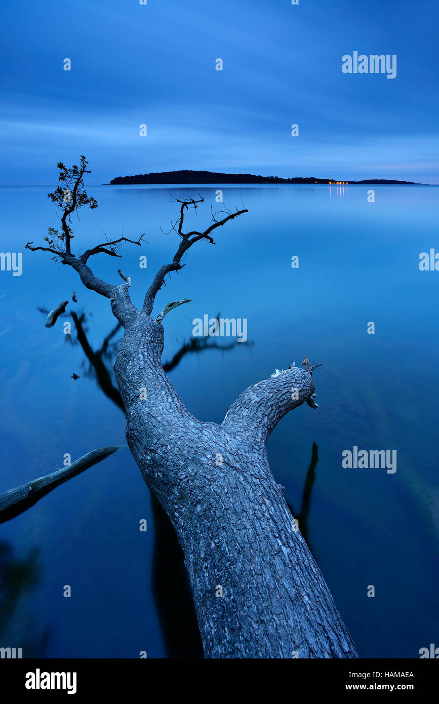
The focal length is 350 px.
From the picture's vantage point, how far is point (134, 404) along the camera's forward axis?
5.66 meters

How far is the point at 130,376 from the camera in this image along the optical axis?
6531mm

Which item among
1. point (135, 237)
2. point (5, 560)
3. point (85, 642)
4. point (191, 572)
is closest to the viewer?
point (191, 572)

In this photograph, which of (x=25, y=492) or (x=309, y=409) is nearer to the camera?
(x=25, y=492)

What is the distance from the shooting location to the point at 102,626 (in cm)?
401

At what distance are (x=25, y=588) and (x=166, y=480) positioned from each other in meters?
2.31

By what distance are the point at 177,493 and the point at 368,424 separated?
486 centimetres

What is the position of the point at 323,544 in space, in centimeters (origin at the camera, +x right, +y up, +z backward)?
(145, -266, -491)

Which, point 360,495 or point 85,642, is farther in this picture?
point 360,495

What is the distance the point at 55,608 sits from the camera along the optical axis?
418 cm

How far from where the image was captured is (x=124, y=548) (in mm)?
4867

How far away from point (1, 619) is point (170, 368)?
260 inches

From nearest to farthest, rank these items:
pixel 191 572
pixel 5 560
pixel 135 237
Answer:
pixel 191 572 < pixel 5 560 < pixel 135 237

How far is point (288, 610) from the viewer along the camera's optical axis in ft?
9.00

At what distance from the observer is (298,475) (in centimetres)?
607

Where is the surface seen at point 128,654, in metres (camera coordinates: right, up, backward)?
(-0.97, -3.24, -3.80)

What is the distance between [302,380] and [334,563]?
9.32 feet

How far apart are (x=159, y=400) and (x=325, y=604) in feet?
11.2

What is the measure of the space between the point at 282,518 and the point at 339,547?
6.01 ft

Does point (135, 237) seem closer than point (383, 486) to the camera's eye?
No

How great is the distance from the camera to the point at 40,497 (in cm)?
565

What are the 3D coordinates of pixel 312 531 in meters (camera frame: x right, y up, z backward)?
(1.33, -2.57, -5.09)

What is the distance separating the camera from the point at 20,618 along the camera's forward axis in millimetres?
4059
